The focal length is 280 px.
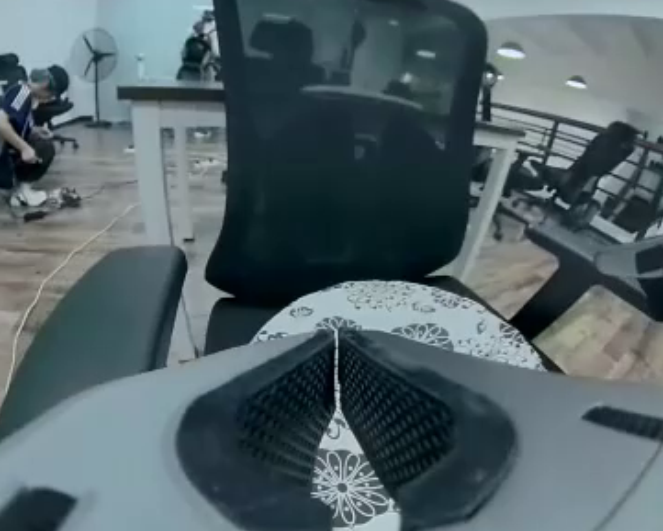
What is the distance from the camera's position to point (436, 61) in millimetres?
388

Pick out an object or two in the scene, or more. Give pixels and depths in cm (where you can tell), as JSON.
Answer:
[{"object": "cushion", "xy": [401, 313], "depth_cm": 43.0}, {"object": "crouching person", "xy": [26, 136]}, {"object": "tall mesh backrest", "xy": [346, 129]}]

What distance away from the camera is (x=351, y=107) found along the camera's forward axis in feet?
1.23

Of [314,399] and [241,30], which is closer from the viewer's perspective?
[314,399]

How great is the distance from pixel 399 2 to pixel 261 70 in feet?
0.91

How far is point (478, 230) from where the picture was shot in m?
1.05

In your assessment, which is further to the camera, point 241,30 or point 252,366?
point 241,30

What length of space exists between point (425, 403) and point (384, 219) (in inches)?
16.34

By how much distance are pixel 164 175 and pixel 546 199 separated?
2972 millimetres

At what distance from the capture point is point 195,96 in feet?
1.30

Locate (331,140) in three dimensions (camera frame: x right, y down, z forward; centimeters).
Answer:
(0.1, -18.5, 38.4)

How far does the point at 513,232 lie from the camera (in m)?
1.88

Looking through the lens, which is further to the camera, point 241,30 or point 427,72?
point 427,72

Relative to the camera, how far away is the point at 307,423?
0.10 meters

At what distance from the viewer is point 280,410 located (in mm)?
87

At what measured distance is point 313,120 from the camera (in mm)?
363

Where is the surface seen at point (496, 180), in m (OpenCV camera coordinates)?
(0.625, -0.290, 0.923)

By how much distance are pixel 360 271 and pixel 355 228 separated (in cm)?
8.2
